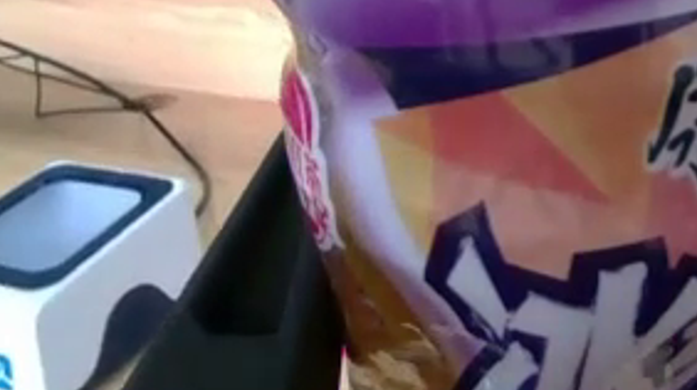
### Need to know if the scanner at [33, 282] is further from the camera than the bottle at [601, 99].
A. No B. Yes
B

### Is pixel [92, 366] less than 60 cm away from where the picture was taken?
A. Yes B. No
A

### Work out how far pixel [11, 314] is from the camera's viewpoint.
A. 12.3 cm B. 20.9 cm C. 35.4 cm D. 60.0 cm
C

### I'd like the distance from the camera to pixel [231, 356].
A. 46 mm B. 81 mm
B

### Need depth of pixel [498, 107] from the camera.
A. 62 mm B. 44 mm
A

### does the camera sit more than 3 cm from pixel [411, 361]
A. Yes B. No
A

